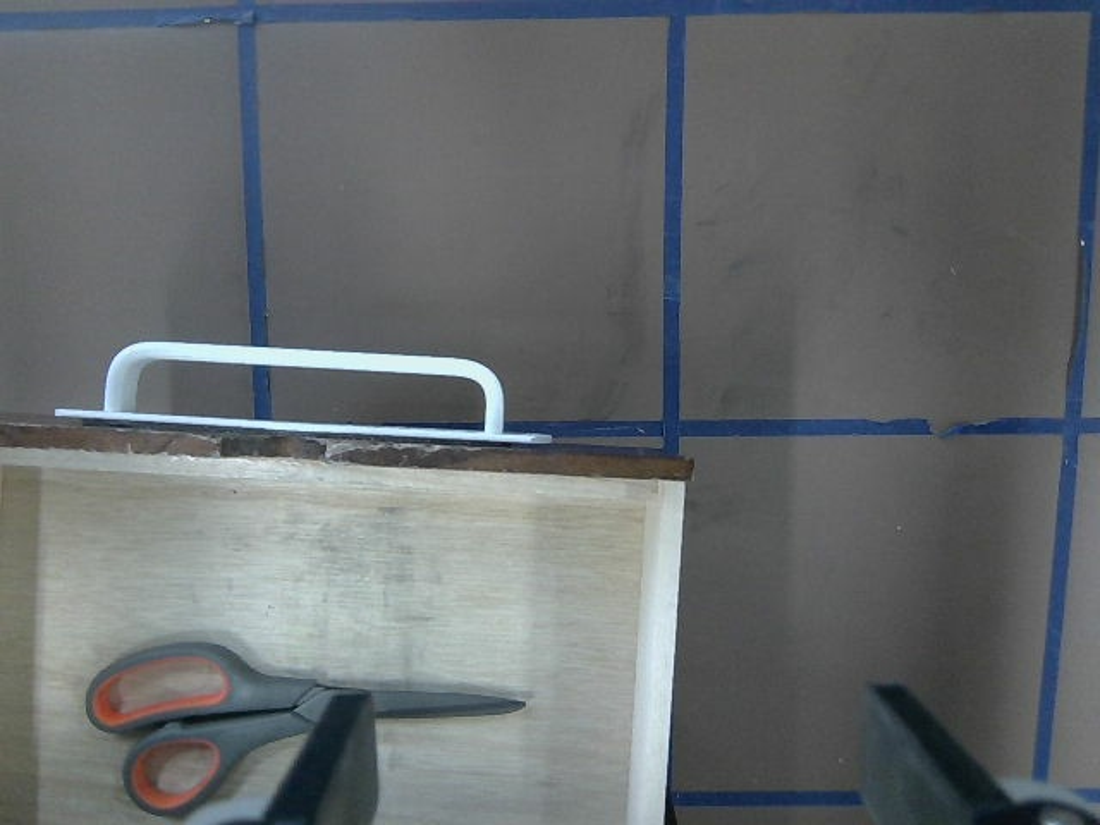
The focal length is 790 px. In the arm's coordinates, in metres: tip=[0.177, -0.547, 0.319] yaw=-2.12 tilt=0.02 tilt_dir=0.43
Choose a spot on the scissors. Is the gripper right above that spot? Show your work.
Scissors: at (189, 679)
Going straight down, the gripper lands at: (589, 505)
Error right in the image ~ -0.185 m
Error up in the image ~ -0.077 m
Image right, in the arm's axes = (cos(yaw), sin(yaw)) = (cos(-2.12), sin(-2.12)) = (-0.522, -0.853)
Image up, in the arm's axes = (-sin(yaw), cos(yaw)) = (0.853, -0.522)
Move = error right * image right + error up * image up = -0.185 * (-0.522, -0.853) + (-0.077) * (0.853, -0.522) = (0.031, 0.198) m
Target = tip + move = (0.177, -0.547) + (0.031, 0.198) = (0.208, -0.349) m
Length of the move = sqrt(0.031**2 + 0.198**2) = 0.200 m
Lined up (within 0.02 m)? 0.200 >= 0.02, so no
